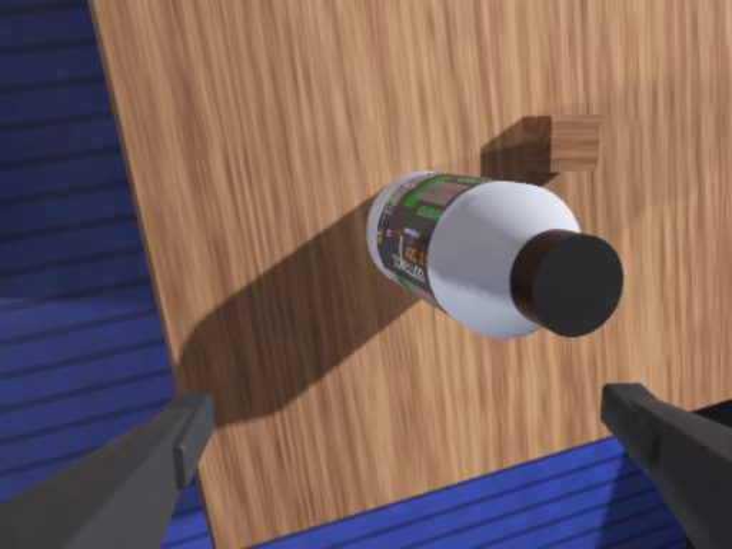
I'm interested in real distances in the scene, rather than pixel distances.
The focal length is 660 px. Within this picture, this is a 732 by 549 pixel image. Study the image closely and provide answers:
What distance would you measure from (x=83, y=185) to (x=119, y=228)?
8.8 cm

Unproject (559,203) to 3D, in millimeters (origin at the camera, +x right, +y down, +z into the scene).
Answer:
(64, -23, 219)

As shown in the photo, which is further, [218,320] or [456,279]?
[218,320]

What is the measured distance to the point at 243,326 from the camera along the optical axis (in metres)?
0.286

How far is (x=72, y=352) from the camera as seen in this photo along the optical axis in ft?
3.697

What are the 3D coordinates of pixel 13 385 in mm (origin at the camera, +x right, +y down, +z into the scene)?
(-589, 185, 1110)

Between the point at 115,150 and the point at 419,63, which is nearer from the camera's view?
the point at 419,63

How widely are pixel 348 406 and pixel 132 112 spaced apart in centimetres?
15.7

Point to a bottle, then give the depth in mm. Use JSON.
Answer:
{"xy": [493, 255], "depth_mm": 202}

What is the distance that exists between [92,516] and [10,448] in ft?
4.008

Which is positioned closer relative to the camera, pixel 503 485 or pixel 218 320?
pixel 218 320

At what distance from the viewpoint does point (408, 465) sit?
32.4 centimetres

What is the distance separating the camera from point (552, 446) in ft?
1.138

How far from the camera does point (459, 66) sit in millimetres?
291

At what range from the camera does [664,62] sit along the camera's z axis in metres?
0.321

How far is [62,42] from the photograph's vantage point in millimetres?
1031

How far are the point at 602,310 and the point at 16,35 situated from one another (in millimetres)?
1083

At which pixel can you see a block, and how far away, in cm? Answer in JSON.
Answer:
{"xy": [561, 143], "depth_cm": 28.6}

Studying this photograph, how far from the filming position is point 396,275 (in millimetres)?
269
